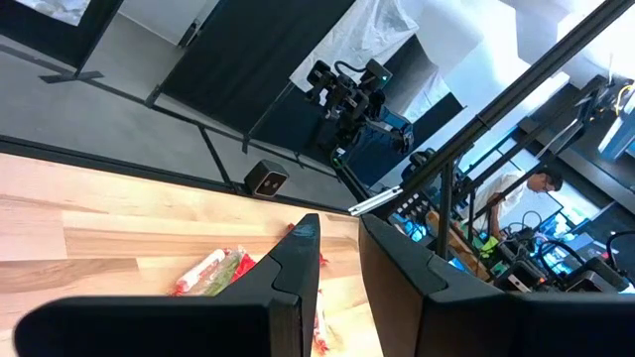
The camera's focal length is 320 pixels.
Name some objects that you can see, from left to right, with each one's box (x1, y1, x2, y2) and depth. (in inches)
1. black partition panel: [162, 0, 354, 133], 67.2 in
2. black cube device: [244, 160, 289, 197], 17.5 in
3. black partition panel: [254, 86, 323, 161], 75.6 in
4. white plastic sheet: [290, 0, 419, 91], 114.5 in
5. black metal frame: [373, 0, 635, 220], 29.0 in
6. white plastic sheet: [402, 69, 450, 122], 148.6 in
7. black metal frame: [436, 162, 453, 260], 30.1 in

